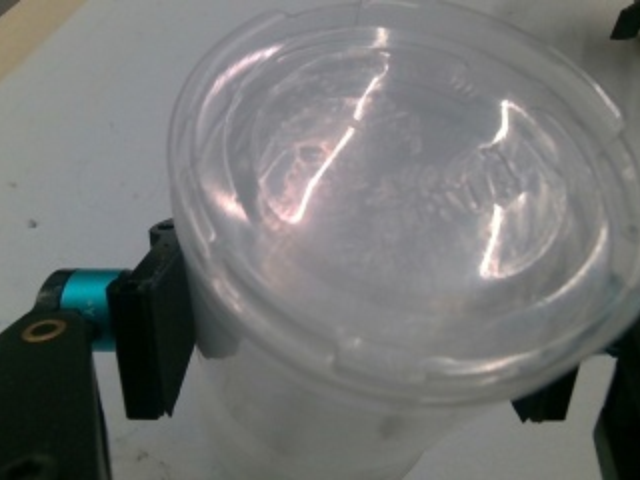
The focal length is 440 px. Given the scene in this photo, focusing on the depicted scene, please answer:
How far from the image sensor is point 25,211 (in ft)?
0.781

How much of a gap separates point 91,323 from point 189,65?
28.7 cm

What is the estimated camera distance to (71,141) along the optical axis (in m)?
0.267

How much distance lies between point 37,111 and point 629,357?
1.086ft

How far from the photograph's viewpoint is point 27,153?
0.258m

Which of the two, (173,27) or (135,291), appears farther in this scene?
(173,27)

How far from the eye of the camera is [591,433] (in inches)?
8.63

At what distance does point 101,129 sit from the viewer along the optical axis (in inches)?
10.85

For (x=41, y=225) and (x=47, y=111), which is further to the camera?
(x=47, y=111)

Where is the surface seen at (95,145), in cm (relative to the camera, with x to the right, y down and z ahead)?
(-14.4, -6.1, 26.8)

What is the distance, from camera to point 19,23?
0.348 metres

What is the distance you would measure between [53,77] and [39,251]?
0.471 feet

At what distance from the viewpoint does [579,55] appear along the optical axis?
1.259ft

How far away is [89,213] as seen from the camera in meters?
0.243

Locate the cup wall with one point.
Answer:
[309, 421]

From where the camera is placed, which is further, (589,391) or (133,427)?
(589,391)

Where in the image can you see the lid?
[409,201]

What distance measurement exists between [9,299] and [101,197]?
0.241ft

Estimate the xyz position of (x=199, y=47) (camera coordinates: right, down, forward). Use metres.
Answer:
(-0.094, -0.149, 0.329)
